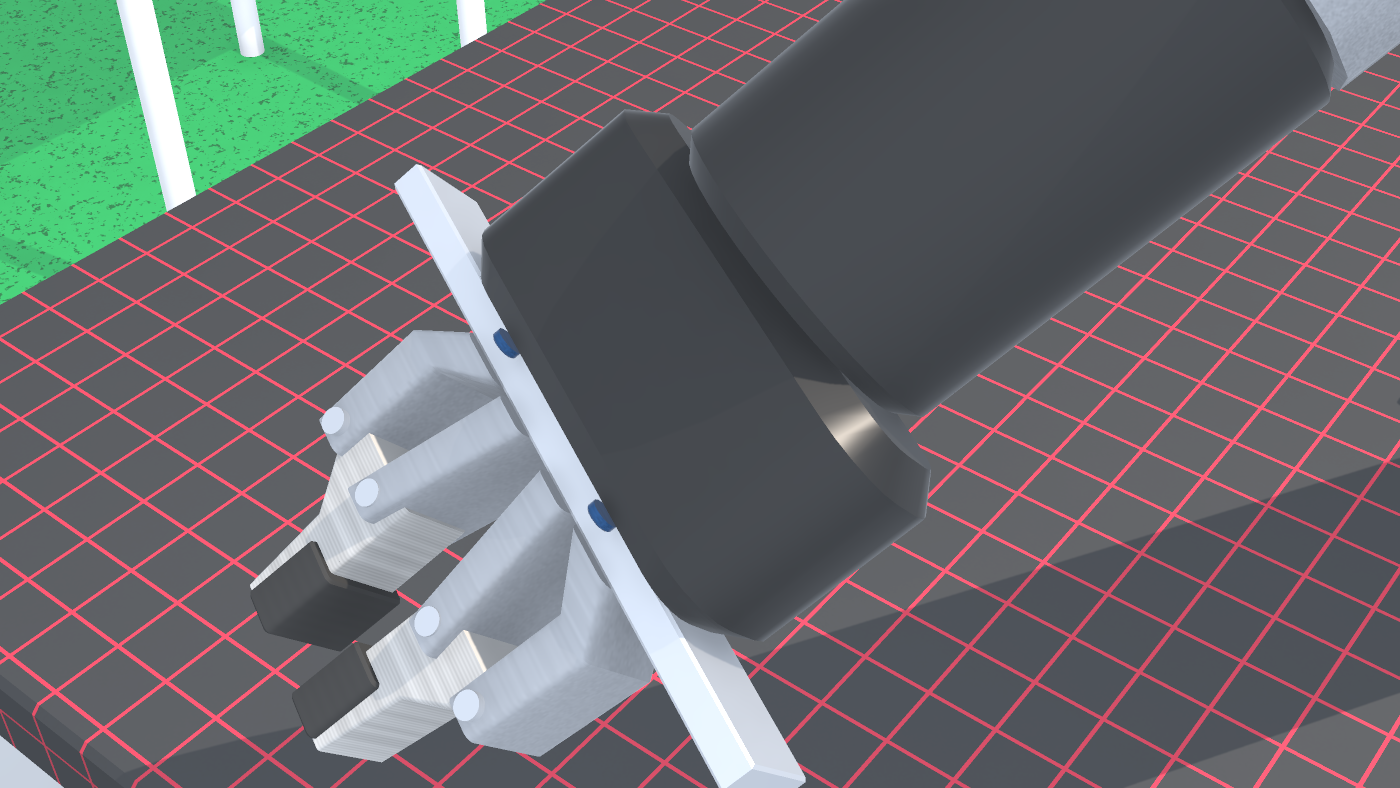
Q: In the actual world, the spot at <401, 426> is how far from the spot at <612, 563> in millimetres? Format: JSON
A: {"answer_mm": 51}
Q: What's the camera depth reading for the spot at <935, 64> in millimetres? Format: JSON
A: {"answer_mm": 226}
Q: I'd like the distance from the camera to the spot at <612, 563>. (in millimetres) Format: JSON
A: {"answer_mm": 249}
